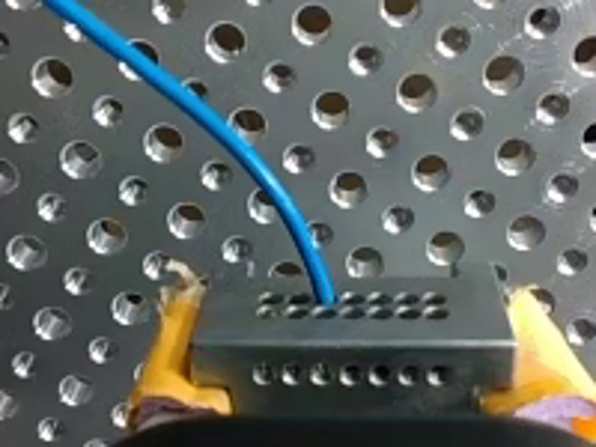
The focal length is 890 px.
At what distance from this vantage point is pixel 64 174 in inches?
8.30

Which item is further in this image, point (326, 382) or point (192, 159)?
point (192, 159)

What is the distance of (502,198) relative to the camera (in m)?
0.211

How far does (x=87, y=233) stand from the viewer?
0.217 metres

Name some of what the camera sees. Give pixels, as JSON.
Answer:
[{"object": "cable", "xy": [150, 75]}]

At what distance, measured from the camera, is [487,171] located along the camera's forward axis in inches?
8.20

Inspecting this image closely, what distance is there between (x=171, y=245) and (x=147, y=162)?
0.022 m

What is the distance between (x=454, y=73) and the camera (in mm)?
199

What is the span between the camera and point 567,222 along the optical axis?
0.699ft

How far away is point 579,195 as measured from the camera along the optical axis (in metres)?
0.210

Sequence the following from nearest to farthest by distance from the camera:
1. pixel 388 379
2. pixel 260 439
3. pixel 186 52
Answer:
pixel 260 439
pixel 388 379
pixel 186 52

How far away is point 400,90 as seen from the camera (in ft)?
0.664

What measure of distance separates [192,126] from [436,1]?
62mm

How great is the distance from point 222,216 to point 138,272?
0.084 feet

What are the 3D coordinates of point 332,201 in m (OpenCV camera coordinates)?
(0.008, -0.005, 0.212)

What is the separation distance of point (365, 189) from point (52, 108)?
7.4cm

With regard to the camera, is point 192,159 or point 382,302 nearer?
point 382,302

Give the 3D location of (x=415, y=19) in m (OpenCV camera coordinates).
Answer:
(0.026, -0.045, 0.196)
